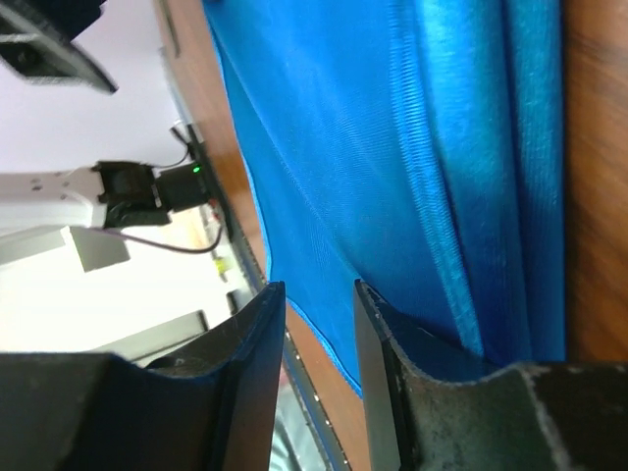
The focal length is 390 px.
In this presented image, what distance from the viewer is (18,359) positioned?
3.4cm

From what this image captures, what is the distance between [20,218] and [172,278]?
2.177 m

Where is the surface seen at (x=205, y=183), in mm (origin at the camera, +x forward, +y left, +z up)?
(538, 162, 82)

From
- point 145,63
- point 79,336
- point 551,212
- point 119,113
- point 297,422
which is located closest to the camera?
point 551,212

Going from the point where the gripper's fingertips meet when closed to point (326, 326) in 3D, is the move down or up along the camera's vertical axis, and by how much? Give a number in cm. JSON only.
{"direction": "down", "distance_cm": 3.0}

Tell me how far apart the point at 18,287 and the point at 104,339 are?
603mm

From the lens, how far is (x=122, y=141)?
0.781 meters

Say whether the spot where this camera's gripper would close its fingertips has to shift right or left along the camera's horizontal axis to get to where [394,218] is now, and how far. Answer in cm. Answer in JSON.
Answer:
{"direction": "right", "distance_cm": 2.2}

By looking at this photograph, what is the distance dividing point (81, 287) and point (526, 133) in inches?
109.65

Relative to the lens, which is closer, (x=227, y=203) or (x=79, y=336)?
(x=227, y=203)

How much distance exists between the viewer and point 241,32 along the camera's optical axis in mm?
175

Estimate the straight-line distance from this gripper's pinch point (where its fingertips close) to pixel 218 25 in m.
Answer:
0.151

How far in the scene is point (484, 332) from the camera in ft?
0.262

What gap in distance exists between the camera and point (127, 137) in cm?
78.0

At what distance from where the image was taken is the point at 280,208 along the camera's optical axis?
23.2 centimetres

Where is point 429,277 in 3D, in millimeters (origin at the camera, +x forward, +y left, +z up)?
(100, -28, -9)

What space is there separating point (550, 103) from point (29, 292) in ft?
9.531

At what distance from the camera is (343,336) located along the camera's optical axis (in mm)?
195

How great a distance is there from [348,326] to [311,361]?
15.4 centimetres

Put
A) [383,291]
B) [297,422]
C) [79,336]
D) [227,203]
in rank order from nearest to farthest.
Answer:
[383,291]
[227,203]
[297,422]
[79,336]

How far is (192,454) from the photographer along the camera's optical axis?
0.058 meters

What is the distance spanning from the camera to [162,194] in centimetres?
52.4

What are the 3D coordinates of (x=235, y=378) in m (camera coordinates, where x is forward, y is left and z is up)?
(0.072, 0.016, -0.025)

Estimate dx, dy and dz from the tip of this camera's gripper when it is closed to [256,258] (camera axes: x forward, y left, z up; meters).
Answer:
(0.276, 0.070, -0.001)

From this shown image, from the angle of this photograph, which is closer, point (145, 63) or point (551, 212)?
point (551, 212)

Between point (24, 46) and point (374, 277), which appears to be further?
point (24, 46)

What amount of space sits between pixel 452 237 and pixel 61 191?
507mm
